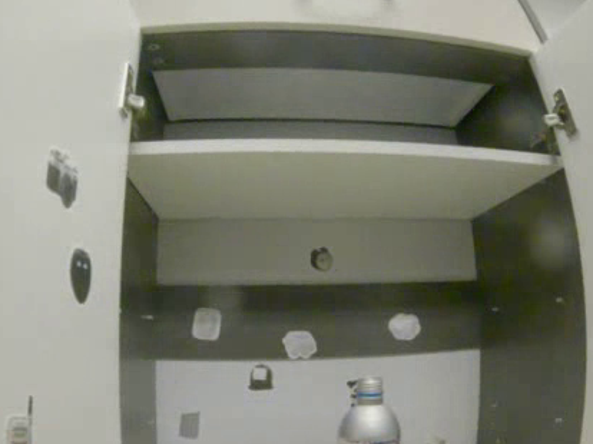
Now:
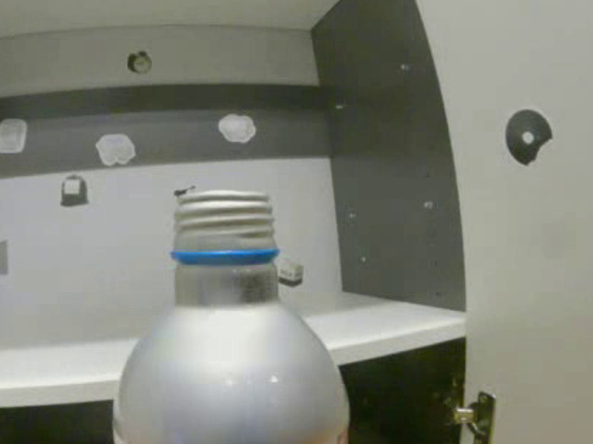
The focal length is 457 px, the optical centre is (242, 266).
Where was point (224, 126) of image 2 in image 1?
[393, 325]
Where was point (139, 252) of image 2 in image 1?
[316, 434]
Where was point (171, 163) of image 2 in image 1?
[346, 357]
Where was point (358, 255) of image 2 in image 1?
[493, 436]
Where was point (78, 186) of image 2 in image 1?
[264, 374]
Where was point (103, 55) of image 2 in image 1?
[288, 252]
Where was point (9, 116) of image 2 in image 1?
[204, 305]
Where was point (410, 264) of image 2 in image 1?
out of view
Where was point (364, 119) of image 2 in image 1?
[516, 326]
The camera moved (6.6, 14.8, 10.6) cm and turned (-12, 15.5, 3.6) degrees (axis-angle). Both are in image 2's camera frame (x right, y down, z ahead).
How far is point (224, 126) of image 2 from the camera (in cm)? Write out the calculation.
Same point in image 1: (393, 325)
Lens distortion: too large to triangulate
Depth by eye ≈ 56.1 cm
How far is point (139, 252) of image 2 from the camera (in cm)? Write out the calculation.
Same point in image 1: (316, 434)
Lens distortion: too large to triangulate
Depth by eye ≈ 53.6 cm
